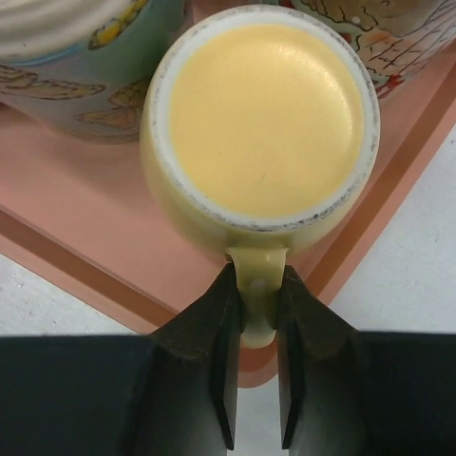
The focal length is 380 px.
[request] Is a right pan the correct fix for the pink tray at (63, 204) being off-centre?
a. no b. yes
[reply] a
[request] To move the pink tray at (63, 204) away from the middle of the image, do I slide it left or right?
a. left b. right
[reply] a
